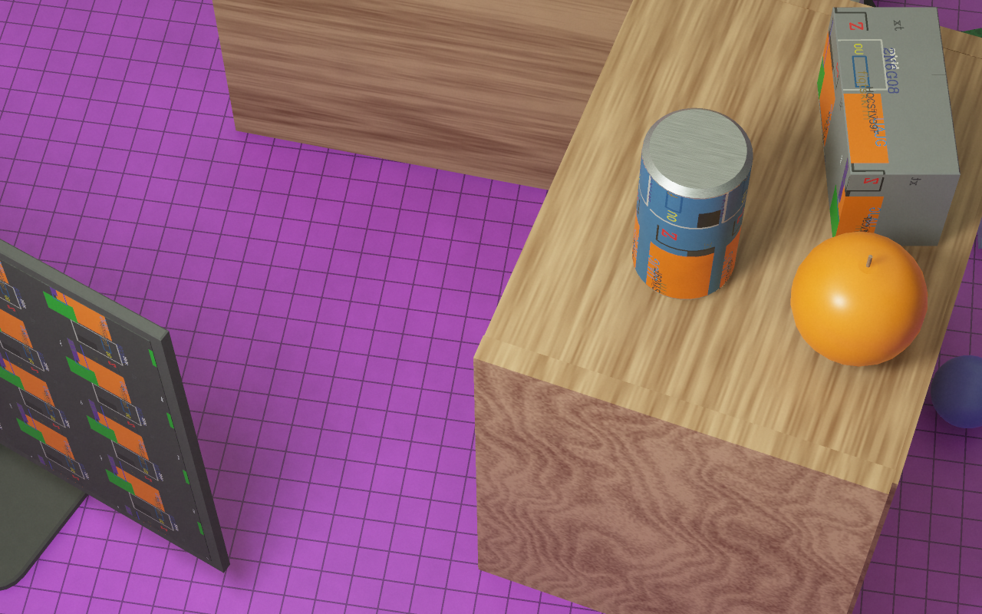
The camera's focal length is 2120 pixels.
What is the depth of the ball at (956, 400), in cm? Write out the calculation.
Actual size ~ 5.3 cm
Edges: (956, 357), (956, 426)
Size in pixels = 426 - 357 = 69 px
Distance = focal length * actual size / size in pixels = 2120 * 5.3 / 69 = 162.8 cm
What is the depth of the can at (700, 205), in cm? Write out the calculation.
Actual size ~ 6.4 cm
Edges: (638, 195), (742, 212)
Size in pixels = sqrt((742 - 638)**2 + (212 - 195)**2) = 105 px
Distance = focal length * actual size / size in pixels = 2120 * 6.4 / 105 = 129.2 cm
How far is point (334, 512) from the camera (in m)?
1.622
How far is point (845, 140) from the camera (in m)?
1.315
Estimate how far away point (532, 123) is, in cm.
169.8
